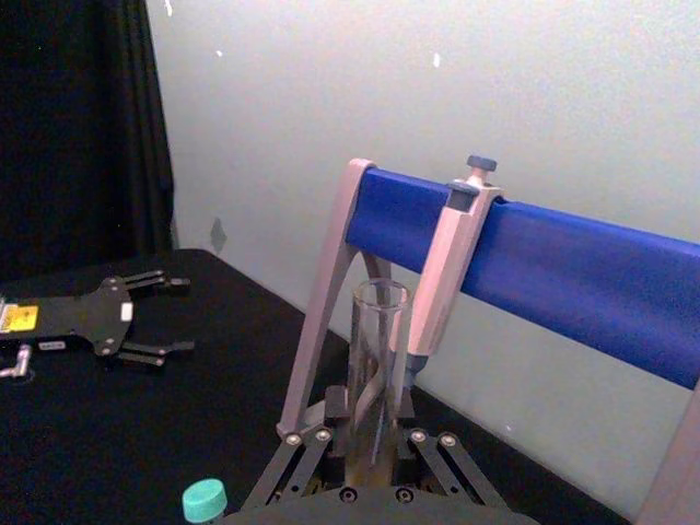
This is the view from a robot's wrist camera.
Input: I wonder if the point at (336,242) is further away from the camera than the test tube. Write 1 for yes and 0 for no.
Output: 1
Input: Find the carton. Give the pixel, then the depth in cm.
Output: I can't answer that: there isn't a carton in the photo.
